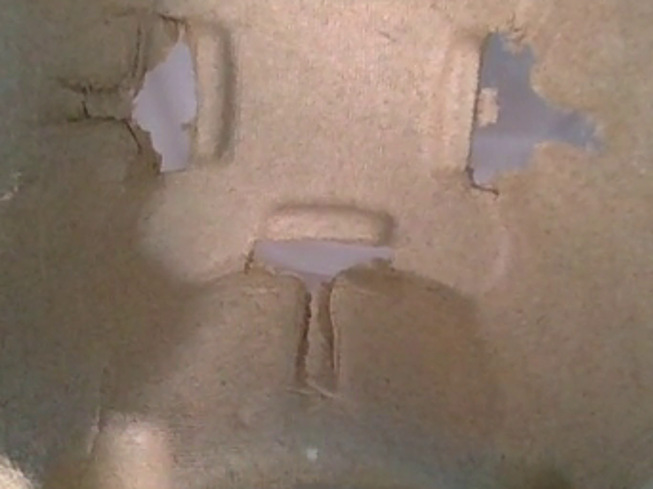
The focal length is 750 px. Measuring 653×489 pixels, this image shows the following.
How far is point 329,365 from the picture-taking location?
96 mm

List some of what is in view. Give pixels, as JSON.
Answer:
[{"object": "brown pulp cup carrier", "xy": [315, 233]}]

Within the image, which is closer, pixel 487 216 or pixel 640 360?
pixel 640 360

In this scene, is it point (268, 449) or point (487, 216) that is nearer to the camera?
point (268, 449)

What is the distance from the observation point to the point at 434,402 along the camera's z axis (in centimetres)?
9.5

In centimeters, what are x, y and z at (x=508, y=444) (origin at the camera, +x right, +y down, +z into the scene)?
(2.3, 2.5, 9.3)

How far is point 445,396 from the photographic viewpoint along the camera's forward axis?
0.097 meters

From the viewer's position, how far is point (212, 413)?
0.292ft

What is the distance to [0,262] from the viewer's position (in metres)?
0.085

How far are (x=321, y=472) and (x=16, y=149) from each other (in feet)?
0.164

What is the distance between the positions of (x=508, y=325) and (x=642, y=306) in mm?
21

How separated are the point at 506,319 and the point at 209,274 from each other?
4.4 centimetres

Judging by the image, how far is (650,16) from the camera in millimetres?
87

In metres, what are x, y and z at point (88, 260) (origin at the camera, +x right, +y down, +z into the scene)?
(-0.032, 0.002, 0.099)

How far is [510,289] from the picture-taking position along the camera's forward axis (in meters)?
0.107

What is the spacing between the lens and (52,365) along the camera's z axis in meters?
0.091
